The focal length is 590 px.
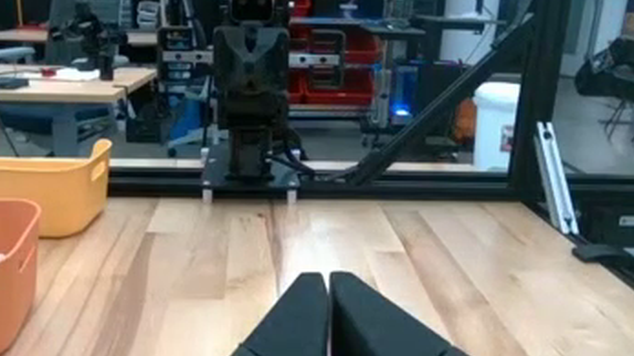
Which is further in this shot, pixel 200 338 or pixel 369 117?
pixel 369 117

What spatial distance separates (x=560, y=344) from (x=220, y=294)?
27.8 cm

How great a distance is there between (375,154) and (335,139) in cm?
376.2

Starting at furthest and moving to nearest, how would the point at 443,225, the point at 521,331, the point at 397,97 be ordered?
the point at 397,97 → the point at 443,225 → the point at 521,331

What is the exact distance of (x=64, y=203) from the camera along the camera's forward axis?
1.953ft

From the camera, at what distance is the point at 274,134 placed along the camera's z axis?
0.769m

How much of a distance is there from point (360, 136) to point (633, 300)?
4171 millimetres

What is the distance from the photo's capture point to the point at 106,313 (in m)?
0.470

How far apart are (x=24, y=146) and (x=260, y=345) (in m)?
2.655

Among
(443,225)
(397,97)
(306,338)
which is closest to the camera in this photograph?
(306,338)

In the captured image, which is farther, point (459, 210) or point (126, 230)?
point (459, 210)

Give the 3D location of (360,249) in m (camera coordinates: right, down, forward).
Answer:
(0.045, 0.075, 0.624)

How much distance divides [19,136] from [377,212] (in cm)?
216.2

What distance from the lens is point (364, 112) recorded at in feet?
15.567

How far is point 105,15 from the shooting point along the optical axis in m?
2.779

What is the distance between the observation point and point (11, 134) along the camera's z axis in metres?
2.421

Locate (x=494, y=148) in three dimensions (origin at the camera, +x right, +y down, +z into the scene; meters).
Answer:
(1.042, -0.170, 3.597)

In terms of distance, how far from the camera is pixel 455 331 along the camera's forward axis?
47.5 centimetres

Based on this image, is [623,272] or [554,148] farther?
[554,148]

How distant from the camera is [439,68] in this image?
401.5 centimetres

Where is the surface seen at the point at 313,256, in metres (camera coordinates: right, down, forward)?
(-0.005, 0.080, 0.602)

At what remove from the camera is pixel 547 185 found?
751 mm

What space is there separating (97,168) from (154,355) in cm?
28.5
